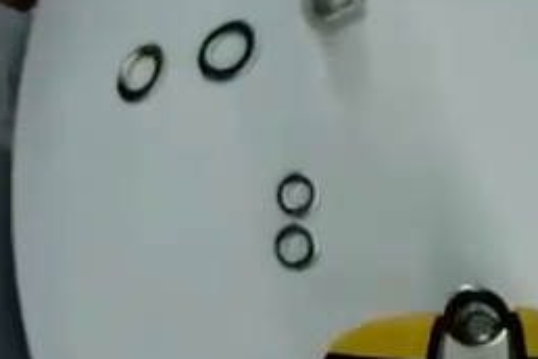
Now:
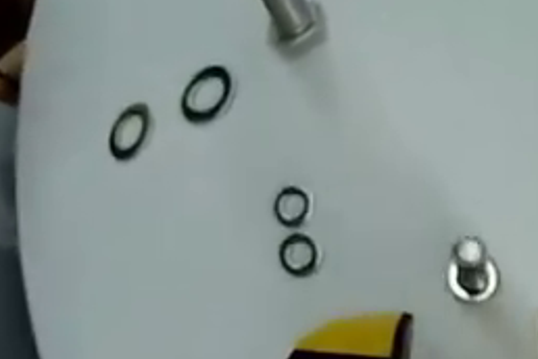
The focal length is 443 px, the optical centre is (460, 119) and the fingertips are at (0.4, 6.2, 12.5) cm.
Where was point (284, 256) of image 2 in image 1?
[279, 246]
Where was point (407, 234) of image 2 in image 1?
[411, 245]
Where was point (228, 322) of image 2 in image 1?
[212, 302]
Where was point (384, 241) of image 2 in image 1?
[387, 250]
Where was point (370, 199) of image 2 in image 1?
[379, 204]
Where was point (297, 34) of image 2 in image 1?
[333, 9]
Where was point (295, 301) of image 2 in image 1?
[284, 296]
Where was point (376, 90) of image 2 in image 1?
[407, 86]
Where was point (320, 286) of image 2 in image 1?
[312, 284]
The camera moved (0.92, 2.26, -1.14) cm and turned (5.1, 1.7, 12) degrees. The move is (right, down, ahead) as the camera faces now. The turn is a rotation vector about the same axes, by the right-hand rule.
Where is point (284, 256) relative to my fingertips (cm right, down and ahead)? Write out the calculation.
Same point in image 1: (279, 246)
Lens distortion: significant, but it mostly cancels in the depth
Corrected for the turn = (279, 246) rotated by (-5.1, -1.7, -12) degrees = (293, 330)
Shift in y = 330 − 256 = 74 px
Pixels from centre = 330 − 119 = 211 px
Depth = (focal length × move down − pixels from centre × move ahead) / shift = (443 × 2.26 − 211 × (-1.14)) / 74 = (1001.18 − (-240.54)) / 74 = 1241.72 / 74 = 16.8 cm
Right of the camera ≈ -7.3 cm
Down from the camera ≈ 5.7 cm
Offset = (right, down, depth) − fingertips = (-7.3, 5.7, 16.8) − (0.4, 6.2, 12.5) = (-7.7, -0.5, 4.3) cm
Between the fingers? no
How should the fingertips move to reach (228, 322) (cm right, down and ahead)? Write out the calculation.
Same point in image 1: (212, 302)
Lens distortion: significant, but it mostly cancels in the depth
Corrected for the turn = (212, 302) rotated by (-5.1, -1.7, -12) degrees = (233, 406)
Shift in y = 406 − 322 = 84 px
Pixels from centre = 406 − 119 = 287 px
Depth = (focal length × move down − pixels from centre × move ahead) / shift = (443 × 2.26 − 287 × (-1.14)) / 84 = (1001.18 − (-327.18)) / 84 = 1328.36 / 84 = 15.8 cm
Right of the camera ≈ -10.1 cm
Down from the camera ≈ 8.8 cm
Offset = (right, down, depth) − fingertips = (-10.1, 8.8, 15.8) − (0.4, 6.2, 12.5) = (-10.5, 2.6, 3.3) cm
Between the fingers? no
